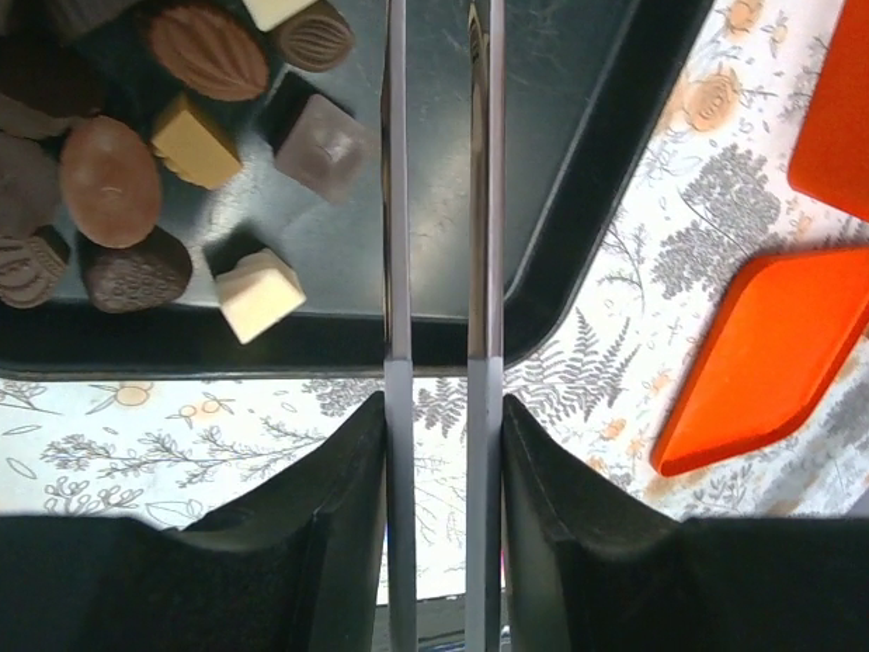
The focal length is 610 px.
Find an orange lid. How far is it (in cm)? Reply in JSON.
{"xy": [803, 297], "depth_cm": 41.8}
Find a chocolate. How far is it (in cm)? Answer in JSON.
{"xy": [110, 180], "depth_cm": 16.8}
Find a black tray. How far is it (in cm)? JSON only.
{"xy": [601, 34], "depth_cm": 23.6}
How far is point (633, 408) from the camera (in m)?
0.40
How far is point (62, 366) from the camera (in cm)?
18.4
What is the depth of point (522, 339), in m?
0.28
